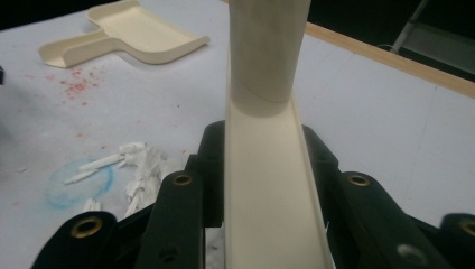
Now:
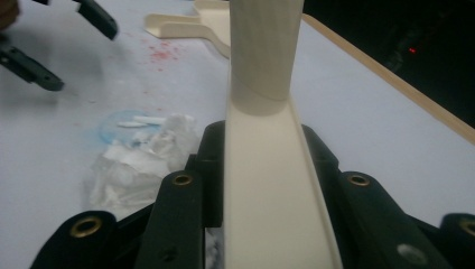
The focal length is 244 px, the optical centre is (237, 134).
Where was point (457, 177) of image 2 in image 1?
[386, 100]
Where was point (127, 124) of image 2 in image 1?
[75, 179]
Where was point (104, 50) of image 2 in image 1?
[8, 107]
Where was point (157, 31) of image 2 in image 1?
[61, 62]
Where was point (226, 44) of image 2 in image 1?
[142, 50]
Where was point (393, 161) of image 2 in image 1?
[336, 107]
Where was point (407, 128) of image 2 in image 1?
[336, 72]
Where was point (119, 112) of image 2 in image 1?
[60, 169]
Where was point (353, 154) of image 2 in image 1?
[302, 114]
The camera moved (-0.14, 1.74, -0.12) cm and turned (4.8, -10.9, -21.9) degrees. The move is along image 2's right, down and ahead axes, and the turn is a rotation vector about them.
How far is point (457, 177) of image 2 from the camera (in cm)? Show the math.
Same point in image 1: (386, 100)
Lens distortion: small
Without the rotation = (386, 100) rotated by (-4.8, 10.9, 21.9) degrees = (457, 193)
Shift in y = 193 − 177 = 16 px
Pixels from centre = 193 − 134 = 59 px
Depth = (focal length × move down − pixels from centre × move ahead) ÷ shift = (244 × 1.74 − 59 × (-0.12)) ÷ 16 = (424.56 − (-7.08)) ÷ 16 = 431.64 ÷ 16 = 27.0 cm
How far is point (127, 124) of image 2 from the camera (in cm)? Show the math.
Same point in image 1: (75, 179)
Lens distortion: small
Without the rotation = (75, 179) rotated by (-4.8, 10.9, 21.9) degrees = (125, 144)
Shift in y = 144 − 124 = 20 px
Pixels from centre = 144 − 134 = 10 px
Depth = (focal length × move down − pixels from centre × move ahead) ÷ shift = (244 × 1.74 − 10 × (-0.12)) ÷ 20 = (424.56 − (-1.2)) ÷ 20 = 425.76 ÷ 20 = 21.3 cm
